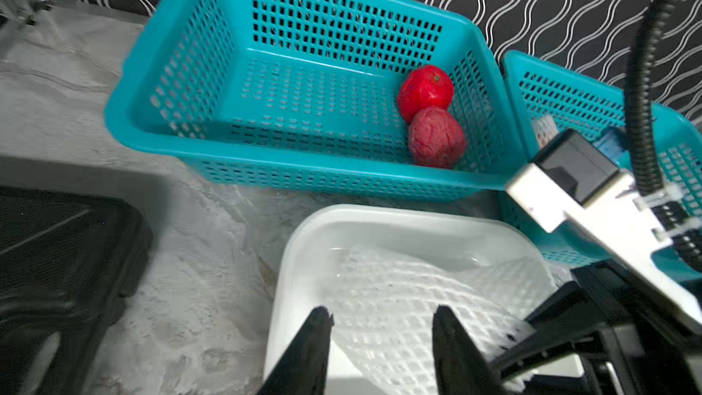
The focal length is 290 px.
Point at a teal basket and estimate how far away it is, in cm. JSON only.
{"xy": [274, 55], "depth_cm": 39.5}
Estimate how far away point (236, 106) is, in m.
0.337
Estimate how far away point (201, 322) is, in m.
0.226
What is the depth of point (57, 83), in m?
0.290
